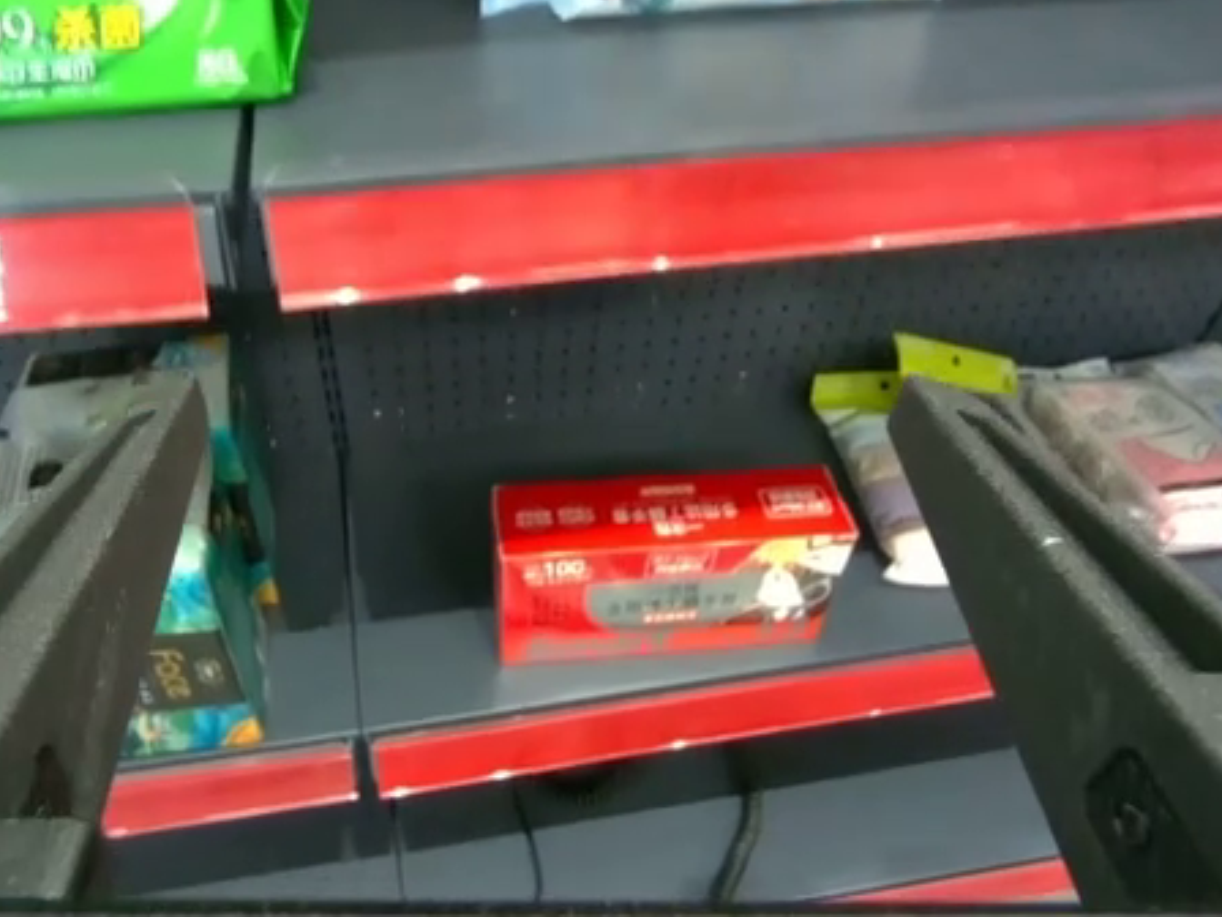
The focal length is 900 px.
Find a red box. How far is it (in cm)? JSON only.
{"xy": [666, 563], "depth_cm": 59.0}
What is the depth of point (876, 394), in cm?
81.6
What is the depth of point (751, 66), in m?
0.399
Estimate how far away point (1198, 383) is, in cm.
79.5
